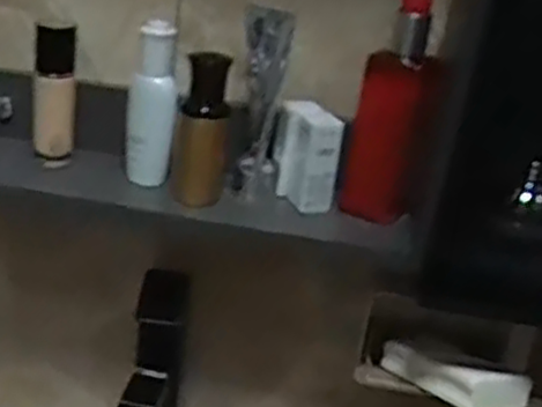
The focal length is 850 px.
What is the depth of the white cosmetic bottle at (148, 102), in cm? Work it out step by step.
Opposite edges: (159, 18), (145, 187)
Physical span ≈ 13.2 cm
Apparent span = sqrt((159 - 145)^2 + (187 - 18)^2) = 170 px
Distance from the camera = focal length * physical span / apparent span = 850 * 13.2 / 170 = 66.0 cm
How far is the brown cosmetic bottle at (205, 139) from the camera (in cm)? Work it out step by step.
Opposite edges: (210, 52), (194, 207)
Physical span ≈ 11.8 cm
Apparent span = sqrt((210 - 194)^2 + (207 - 52)^2) = 156 px
Distance from the camera = focal length * physical span / apparent span = 850 * 11.8 / 156 = 64.3 cm
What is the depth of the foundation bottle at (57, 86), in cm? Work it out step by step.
Opposite edges: (55, 22), (53, 168)
Physical span ≈ 12.0 cm
Apparent span = sqrt((55 - 53)^2 + (168 - 22)^2) = 146 px
Distance from the camera = focal length * physical span / apparent span = 850 * 12.0 / 146 = 69.9 cm
